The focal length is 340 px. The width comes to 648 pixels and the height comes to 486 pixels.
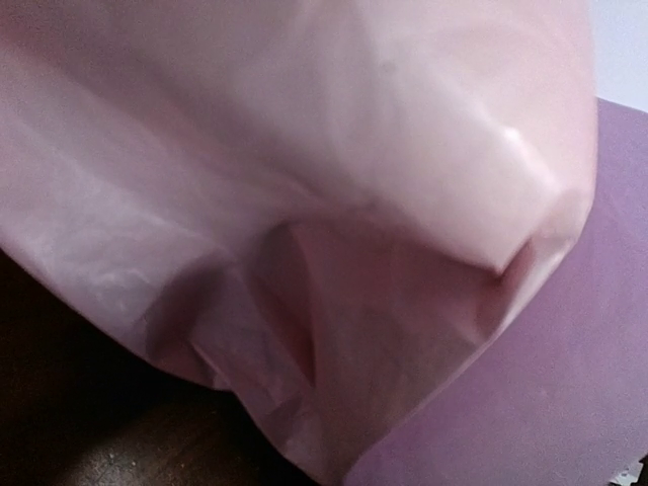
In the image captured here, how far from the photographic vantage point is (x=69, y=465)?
66mm

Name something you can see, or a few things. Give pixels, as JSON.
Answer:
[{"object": "paper", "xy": [304, 203]}]

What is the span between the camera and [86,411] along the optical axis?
76mm

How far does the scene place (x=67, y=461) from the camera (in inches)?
2.59

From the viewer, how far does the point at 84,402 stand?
0.249ft

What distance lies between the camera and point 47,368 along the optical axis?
6.8 centimetres
